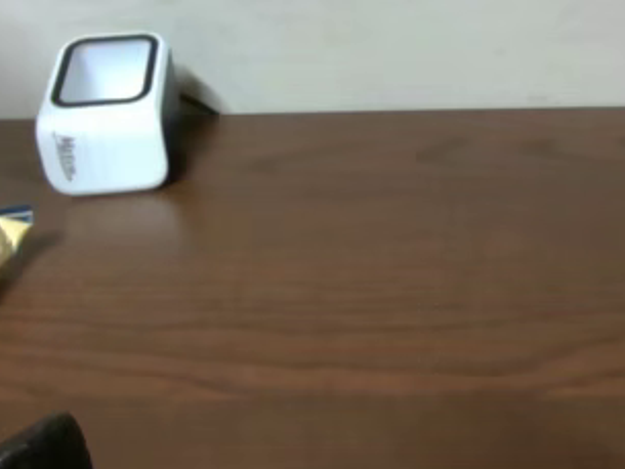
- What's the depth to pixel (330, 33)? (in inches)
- 23 inches
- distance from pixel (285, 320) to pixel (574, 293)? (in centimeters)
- 16 centimeters
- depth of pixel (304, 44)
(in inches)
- 23 inches
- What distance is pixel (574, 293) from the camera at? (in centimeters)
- 36 centimeters
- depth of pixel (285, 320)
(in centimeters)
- 37 centimeters
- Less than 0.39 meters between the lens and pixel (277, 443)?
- Yes
